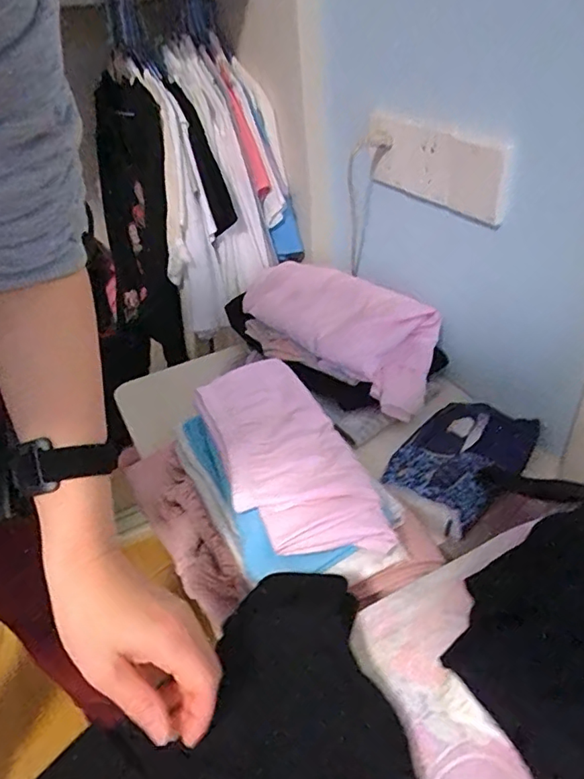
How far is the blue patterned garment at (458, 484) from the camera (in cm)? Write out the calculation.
Opposite edges: (538, 419), (433, 530)
True size ≈ 18.6 cm
Size in the image = sqrt((538 - 433)^2 + (530 - 419)^2) = 153 px
Focal length ≈ 540 px
Depth = focal length * true size / size in the image = 540 * 18.6 / 153 = 65.6 cm
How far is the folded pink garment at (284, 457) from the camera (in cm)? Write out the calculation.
Opposite edges: (248, 364), (328, 550)
True size ≈ 22.2 cm
Size in the image = sqrt((328 - 248)^2 + (550 - 364)^2) = 202 px
Depth = focal length * true size / size in the image = 540 * 22.2 / 202 = 59.3 cm
